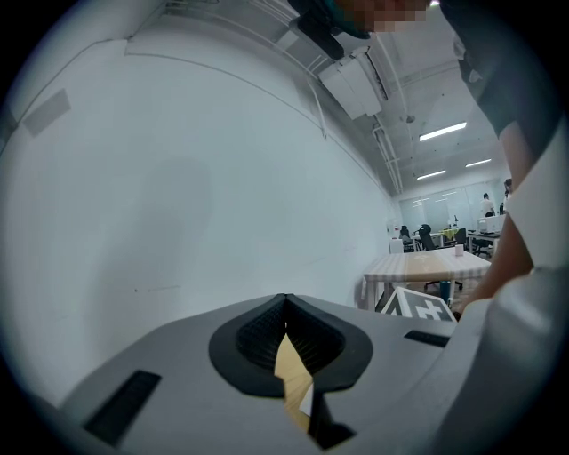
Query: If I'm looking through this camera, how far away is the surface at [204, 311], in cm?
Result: 34.8
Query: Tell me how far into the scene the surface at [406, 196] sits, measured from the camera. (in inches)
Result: 197.5
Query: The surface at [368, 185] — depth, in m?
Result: 2.031
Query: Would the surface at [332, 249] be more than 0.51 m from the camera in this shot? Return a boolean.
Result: true
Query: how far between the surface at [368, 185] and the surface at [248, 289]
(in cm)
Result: 241.1
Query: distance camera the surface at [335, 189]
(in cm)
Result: 108.1
